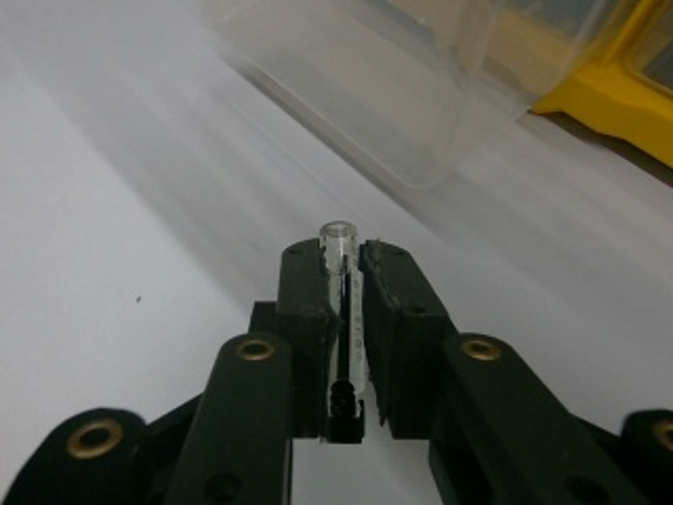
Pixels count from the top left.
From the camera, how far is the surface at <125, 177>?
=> 0.164 metres
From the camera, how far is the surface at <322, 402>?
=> 0.076 metres
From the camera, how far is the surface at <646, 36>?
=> 0.160 metres
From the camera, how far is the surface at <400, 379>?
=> 0.076 metres
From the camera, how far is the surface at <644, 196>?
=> 0.173 metres
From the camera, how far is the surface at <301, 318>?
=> 0.073 metres
